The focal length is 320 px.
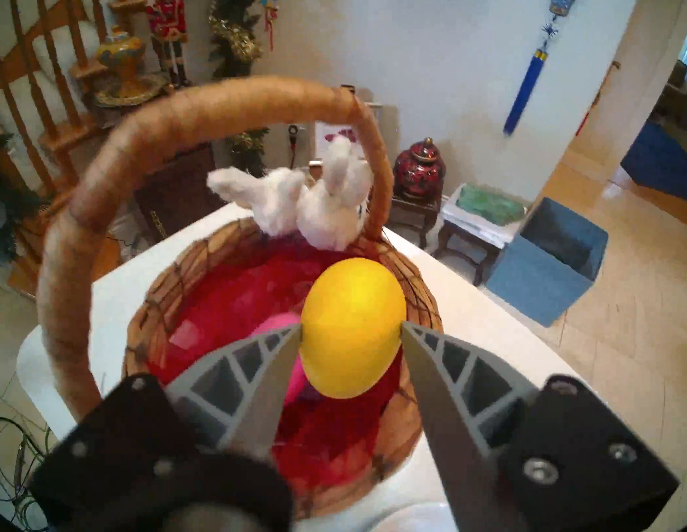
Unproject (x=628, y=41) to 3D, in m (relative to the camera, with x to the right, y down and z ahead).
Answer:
(1.792, -1.380, 1.456)

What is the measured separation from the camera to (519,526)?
0.157ft

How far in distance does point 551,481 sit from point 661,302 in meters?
2.199

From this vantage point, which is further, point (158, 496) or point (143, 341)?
point (143, 341)

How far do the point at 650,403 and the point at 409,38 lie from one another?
5.903 ft

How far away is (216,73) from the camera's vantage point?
102.1cm

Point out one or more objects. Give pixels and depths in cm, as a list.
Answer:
- basket [418,296]: 25.1 cm
- yellow egg [353,327]: 11.9 cm

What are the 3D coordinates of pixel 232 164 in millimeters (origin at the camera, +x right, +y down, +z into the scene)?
(-466, -422, 1294)

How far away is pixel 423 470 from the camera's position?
27.7cm

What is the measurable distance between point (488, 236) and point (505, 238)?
0.205 feet

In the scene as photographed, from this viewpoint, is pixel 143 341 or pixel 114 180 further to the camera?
pixel 143 341

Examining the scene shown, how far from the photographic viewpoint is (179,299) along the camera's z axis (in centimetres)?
24.1

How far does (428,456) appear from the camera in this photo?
28.5 cm

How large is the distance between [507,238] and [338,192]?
3.718 feet

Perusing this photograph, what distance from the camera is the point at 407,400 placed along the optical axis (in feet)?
0.633

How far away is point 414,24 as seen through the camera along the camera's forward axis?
1.069 meters

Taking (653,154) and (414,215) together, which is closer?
(414,215)

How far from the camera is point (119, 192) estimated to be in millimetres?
72
